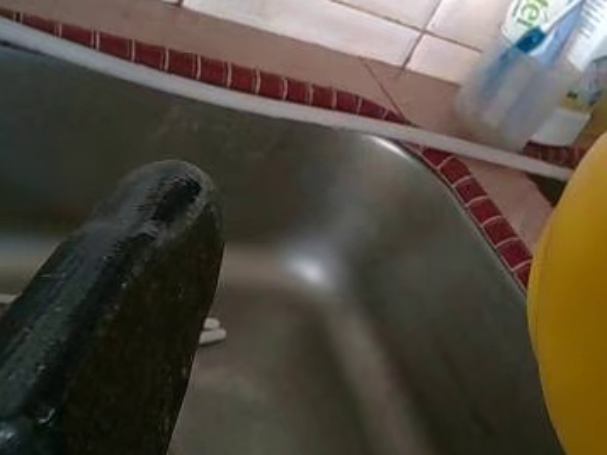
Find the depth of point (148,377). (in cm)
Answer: 8.0 cm
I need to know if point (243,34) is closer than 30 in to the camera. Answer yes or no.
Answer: Yes
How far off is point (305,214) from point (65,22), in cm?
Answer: 19.7 cm
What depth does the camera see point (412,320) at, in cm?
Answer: 46.3 cm
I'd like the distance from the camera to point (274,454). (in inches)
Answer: 16.8 in
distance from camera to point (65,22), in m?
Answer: 0.374 m
